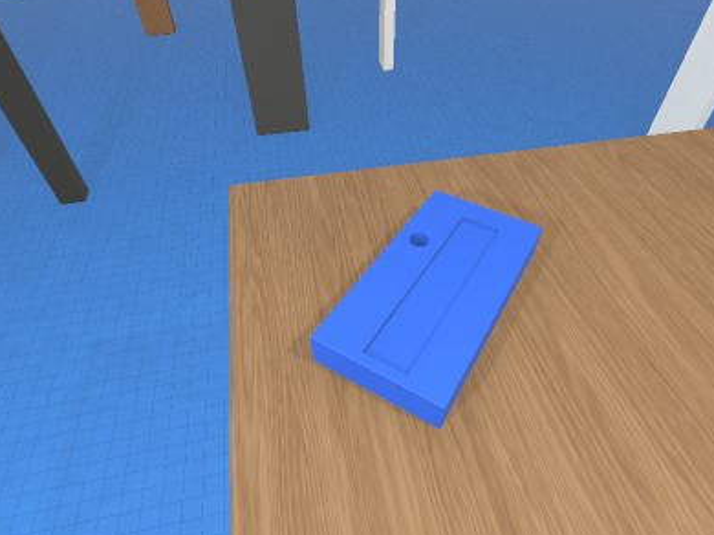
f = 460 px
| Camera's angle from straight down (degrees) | 44 degrees |
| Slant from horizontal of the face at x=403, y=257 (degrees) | 0 degrees |
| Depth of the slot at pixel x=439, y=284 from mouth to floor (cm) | 0.4cm |
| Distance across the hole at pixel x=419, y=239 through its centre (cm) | 1.5cm |
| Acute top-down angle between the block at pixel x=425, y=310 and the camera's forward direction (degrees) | 34 degrees |
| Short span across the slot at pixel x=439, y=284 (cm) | 3.1cm |
